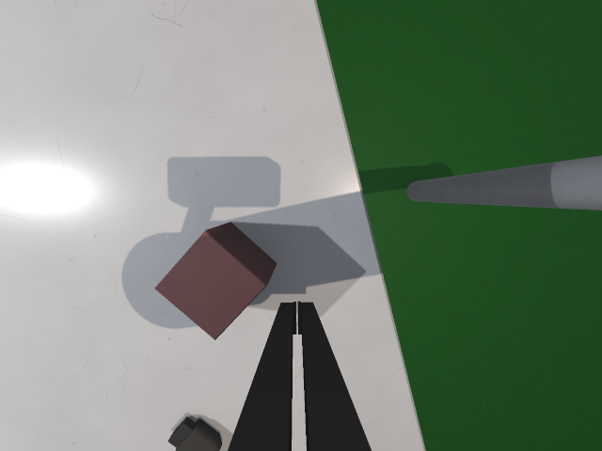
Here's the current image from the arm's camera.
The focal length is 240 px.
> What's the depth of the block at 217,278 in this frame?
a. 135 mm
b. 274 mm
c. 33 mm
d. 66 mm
a. 135 mm
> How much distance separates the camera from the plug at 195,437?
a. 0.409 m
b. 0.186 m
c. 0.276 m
b. 0.186 m
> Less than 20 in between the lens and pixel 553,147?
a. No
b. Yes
a. No
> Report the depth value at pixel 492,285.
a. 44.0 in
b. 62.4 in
a. 44.0 in
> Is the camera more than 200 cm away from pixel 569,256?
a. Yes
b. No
b. No
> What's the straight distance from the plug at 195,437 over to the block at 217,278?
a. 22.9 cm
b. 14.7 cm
b. 14.7 cm
